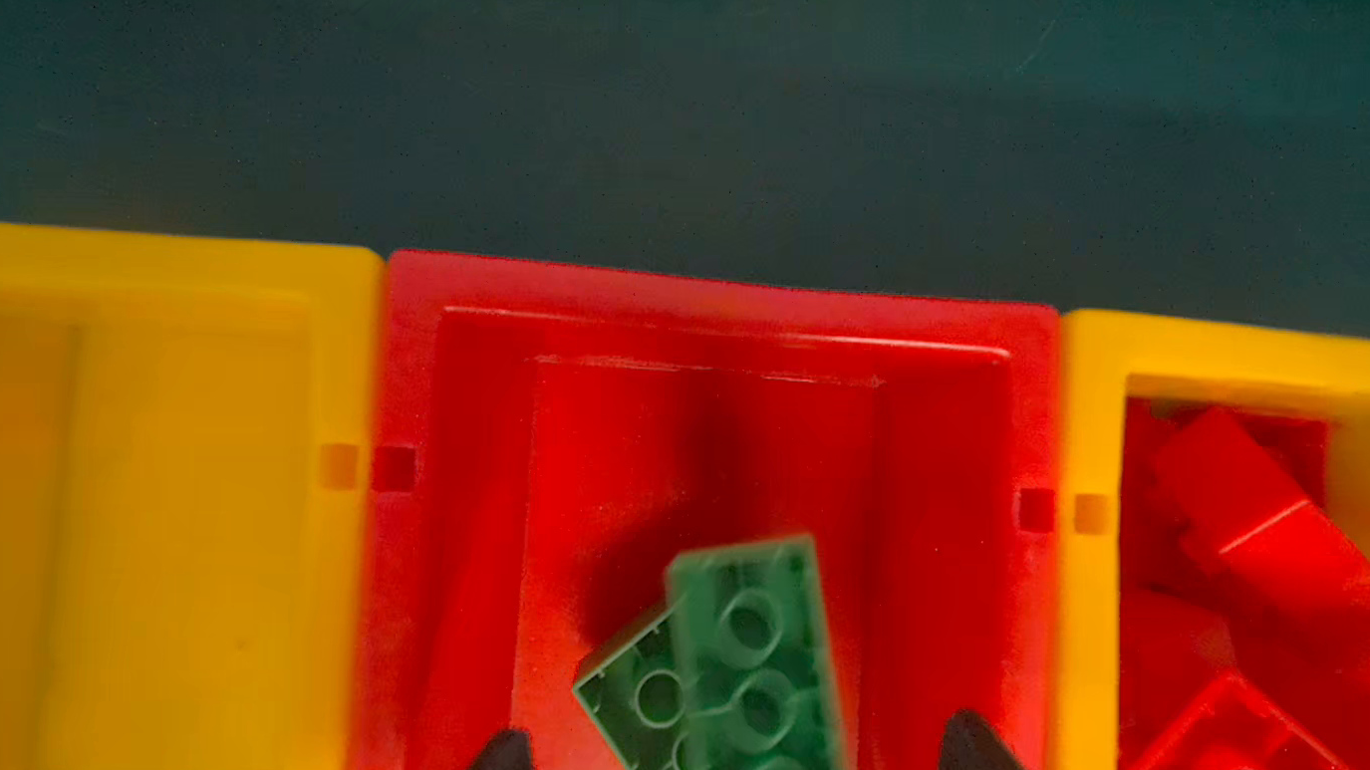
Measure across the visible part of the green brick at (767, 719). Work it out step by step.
Real span ≈ 2.9 cm
Opposite edges: (698, 731), (837, 708)
Span in the image = √((837 - 698)² + (731 - 708)²) = 141 px
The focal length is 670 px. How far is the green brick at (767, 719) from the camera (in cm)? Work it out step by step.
Depth = focal length · real span / span in the image = 670 · 2.9 / 141 = 13.8 cm
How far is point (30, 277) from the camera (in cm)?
11.0
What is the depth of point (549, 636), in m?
0.184
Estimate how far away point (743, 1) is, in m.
0.203
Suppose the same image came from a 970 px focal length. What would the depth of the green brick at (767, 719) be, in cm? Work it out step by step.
Depth = focal length · real span / span in the image = 970 · 2.9 / 141 = 20.0 cm
